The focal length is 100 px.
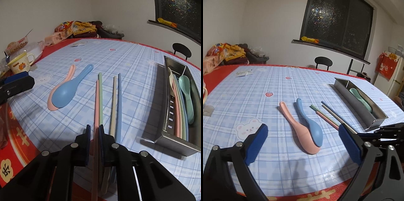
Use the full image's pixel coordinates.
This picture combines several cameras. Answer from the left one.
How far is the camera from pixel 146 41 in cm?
93.2

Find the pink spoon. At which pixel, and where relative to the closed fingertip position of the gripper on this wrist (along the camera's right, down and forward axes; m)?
[70,74], offset (-0.072, -0.109, 0.107)

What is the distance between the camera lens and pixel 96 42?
46.9 cm

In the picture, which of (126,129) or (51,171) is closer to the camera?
(51,171)

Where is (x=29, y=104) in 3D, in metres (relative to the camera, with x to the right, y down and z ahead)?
(-0.167, 0.010, 0.181)

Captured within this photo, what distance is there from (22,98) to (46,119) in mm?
137

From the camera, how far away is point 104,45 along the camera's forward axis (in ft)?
1.35

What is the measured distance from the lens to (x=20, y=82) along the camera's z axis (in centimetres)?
8.5

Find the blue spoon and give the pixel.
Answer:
(67, 91)

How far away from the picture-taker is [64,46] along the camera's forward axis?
49.3cm

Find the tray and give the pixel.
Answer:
(165, 92)

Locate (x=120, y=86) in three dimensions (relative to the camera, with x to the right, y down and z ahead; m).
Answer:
(0.044, -0.029, 0.198)

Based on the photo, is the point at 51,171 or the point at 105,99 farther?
the point at 105,99

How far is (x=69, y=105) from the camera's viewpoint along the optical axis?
0.565ft

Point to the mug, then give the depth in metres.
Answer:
(19, 65), 0.248 metres

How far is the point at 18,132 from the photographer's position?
5.20 inches

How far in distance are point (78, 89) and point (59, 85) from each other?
0.196 feet

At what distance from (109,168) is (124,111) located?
0.09 metres

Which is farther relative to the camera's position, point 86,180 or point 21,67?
point 21,67

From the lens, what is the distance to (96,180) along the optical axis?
0.09 meters

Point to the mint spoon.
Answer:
[187, 99]

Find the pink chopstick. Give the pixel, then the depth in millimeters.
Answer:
[97,105], 167 millimeters
